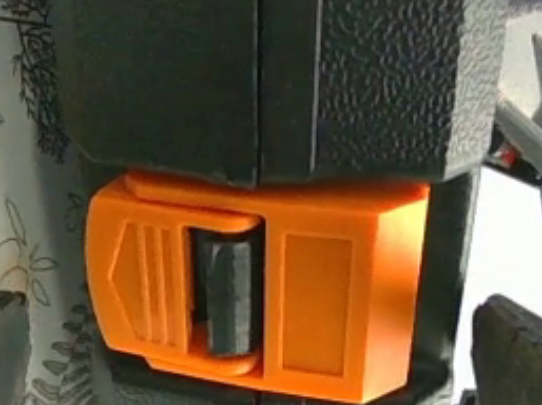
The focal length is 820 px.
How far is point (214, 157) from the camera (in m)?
0.117
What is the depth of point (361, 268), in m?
0.119
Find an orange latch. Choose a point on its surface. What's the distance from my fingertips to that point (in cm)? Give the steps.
Where the fingertips would meet: at (245, 309), depth ≈ 14.9 cm
Orange latch: at (342, 243), depth ≈ 11.8 cm
Ahead = object depth - fingertip depth = 11.8 - 14.9 = -3.1 cm
Right of the fingertips ≈ 1.5 cm
Down from the fingertips ≈ -1.3 cm
Straight-line distance = √(ahead² + right² + down²) = √((-3.1)² + 1.5² + (-1.3)²) = 3.7 cm
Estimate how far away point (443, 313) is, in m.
0.138
